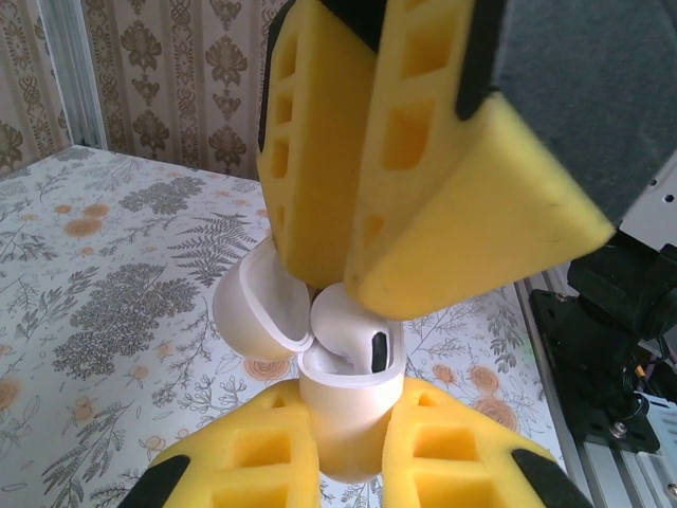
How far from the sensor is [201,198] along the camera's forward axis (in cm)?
59.1

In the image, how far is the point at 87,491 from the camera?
0.859 feet

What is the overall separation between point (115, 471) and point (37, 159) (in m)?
0.59

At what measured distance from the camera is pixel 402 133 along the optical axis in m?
0.06

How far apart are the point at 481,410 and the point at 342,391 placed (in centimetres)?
32.7

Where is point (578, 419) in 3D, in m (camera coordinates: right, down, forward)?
(0.204, 0.142, 0.353)

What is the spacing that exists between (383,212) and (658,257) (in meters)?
0.34

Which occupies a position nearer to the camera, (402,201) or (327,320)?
(402,201)

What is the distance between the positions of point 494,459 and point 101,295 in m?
0.43

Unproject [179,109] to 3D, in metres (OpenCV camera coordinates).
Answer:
(-0.274, -0.244, 0.689)

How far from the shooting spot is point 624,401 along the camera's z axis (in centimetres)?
36.9

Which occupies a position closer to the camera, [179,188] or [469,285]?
[469,285]

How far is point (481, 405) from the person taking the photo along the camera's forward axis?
1.177ft

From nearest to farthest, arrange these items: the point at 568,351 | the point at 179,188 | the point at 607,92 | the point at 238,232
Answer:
the point at 607,92 < the point at 568,351 < the point at 238,232 < the point at 179,188

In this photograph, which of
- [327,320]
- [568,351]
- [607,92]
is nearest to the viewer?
[607,92]

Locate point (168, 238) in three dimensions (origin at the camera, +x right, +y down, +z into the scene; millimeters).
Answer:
(-212, -20, 501)

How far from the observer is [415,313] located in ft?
0.24

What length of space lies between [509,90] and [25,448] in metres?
0.36

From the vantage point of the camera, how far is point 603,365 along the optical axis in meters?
0.39

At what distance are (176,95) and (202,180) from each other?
0.537ft

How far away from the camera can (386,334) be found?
0.265 feet

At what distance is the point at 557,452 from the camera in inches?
13.05
